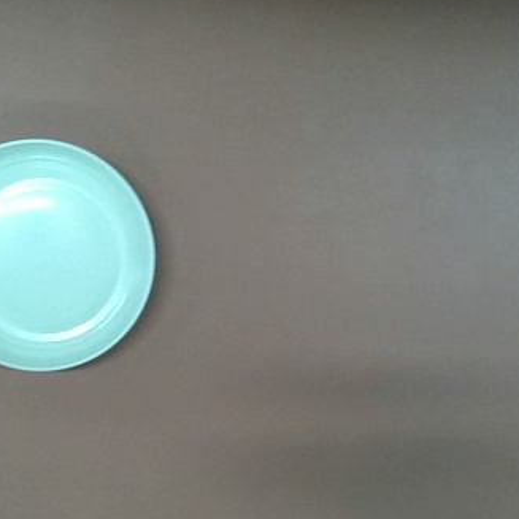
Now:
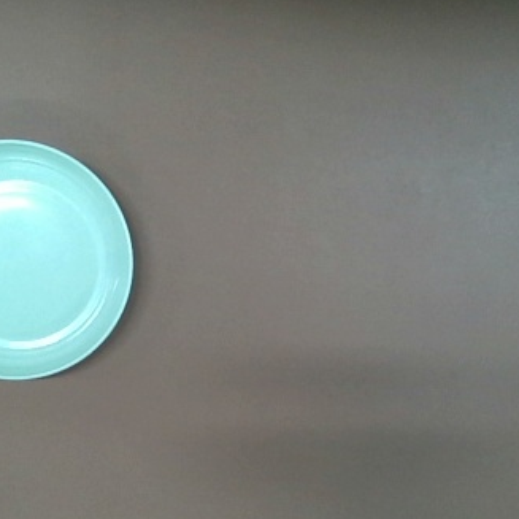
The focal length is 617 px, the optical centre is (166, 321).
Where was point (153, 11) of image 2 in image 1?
[171, 13]
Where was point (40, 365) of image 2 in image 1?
[65, 357]
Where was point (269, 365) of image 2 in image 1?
[288, 356]
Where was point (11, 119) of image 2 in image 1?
[36, 120]
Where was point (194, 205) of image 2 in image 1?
[213, 200]
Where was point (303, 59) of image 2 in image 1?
[319, 55]
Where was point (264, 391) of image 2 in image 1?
[284, 381]
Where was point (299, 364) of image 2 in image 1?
[318, 354]
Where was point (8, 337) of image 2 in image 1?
[34, 330]
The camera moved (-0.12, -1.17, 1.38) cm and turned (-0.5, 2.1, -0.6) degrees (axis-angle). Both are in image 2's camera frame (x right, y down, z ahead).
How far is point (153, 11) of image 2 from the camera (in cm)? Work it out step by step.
Match in image 1: (171, 13)
Lens distortion: small
Without the rotation = (171, 13) rotated by (0.5, -2.1, 0.6) degrees = (152, 6)
Parallax in y = 6 - 11 = -5 px, too small to triangulate
Depth ≈ 51.2 cm
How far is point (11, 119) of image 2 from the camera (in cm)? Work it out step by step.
Match in image 1: (36, 120)
Lens distortion: small
Without the rotation = (36, 120) rotated by (0.5, -2.1, 0.6) degrees = (14, 111)
Parallax in y = 111 - 119 = -8 px, too small to triangulate
Depth ≈ 51.7 cm
